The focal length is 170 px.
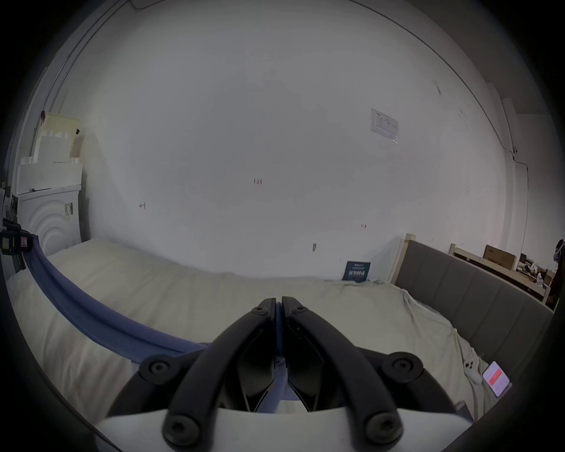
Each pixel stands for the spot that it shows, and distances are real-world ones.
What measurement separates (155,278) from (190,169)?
52.5cm

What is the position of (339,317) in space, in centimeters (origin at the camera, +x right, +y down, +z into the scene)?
(20.9, 33.8, 54.0)

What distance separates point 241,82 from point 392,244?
128.5 cm

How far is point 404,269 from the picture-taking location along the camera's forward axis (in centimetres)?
80.4

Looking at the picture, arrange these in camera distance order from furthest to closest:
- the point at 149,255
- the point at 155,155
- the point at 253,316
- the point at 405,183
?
the point at 405,183 > the point at 149,255 > the point at 155,155 > the point at 253,316

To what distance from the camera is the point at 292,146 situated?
744 mm

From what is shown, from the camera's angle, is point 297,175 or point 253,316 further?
point 297,175

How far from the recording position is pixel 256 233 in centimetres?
80.5

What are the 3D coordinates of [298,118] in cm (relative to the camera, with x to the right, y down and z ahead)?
(7.7, -53.4, 71.6)

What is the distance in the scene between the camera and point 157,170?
680 mm

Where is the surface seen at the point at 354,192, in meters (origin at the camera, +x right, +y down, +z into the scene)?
(0.378, -0.181, 0.824)

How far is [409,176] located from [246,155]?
998 millimetres

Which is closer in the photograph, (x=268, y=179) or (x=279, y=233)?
(x=268, y=179)

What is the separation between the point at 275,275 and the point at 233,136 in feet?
2.383

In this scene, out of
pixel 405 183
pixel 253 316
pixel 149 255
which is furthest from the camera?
pixel 405 183

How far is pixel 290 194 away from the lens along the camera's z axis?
2.589ft

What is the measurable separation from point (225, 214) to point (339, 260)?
649 millimetres

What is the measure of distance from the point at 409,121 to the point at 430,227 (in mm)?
793

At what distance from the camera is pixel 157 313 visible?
37.9 centimetres

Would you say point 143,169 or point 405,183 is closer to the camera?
point 143,169

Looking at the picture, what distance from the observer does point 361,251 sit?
0.899 m

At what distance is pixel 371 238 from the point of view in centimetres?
89.2

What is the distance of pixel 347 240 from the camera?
0.874 meters
